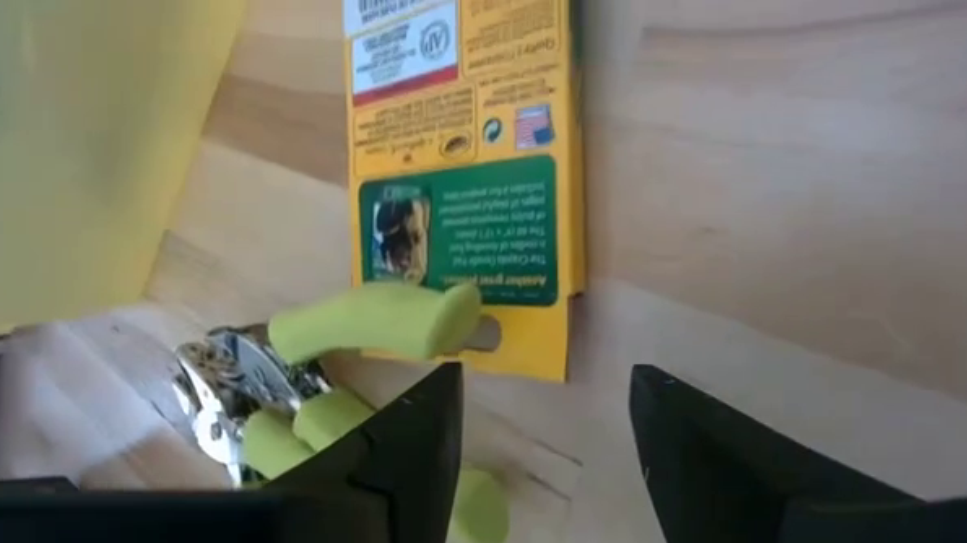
Please report the left/right offset of the translucent yellow container @ x=101, y=67 from the gripper. Roughly is fine. 15 centimeters to the left
What advance is still needed to bring the fingertips level with the translucent yellow container @ x=101, y=67? Roughly is fine. 11 centimeters
What's the vertical misalignment between the gripper heading and the translucent yellow container @ x=101, y=67, seen in the wrist cam? Roughly is fine. 7 centimeters up
